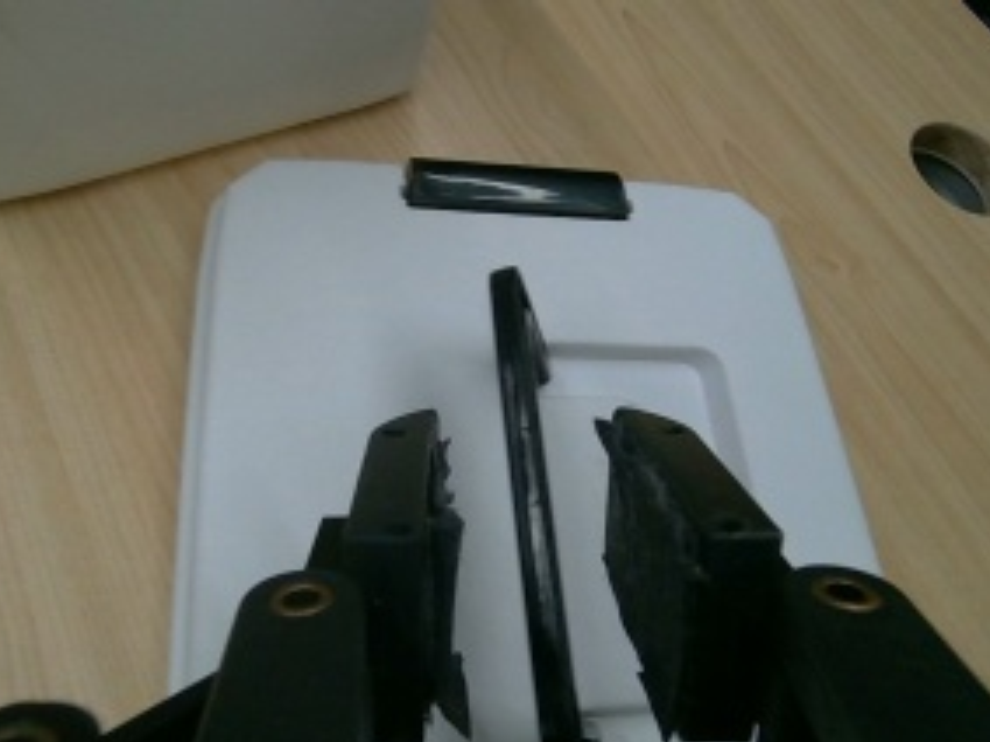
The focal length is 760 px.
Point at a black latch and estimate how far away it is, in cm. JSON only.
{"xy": [515, 190], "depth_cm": 22.8}
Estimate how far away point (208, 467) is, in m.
0.179
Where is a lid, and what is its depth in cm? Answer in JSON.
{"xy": [316, 299], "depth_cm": 20.2}
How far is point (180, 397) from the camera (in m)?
0.212
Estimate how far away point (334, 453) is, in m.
0.186
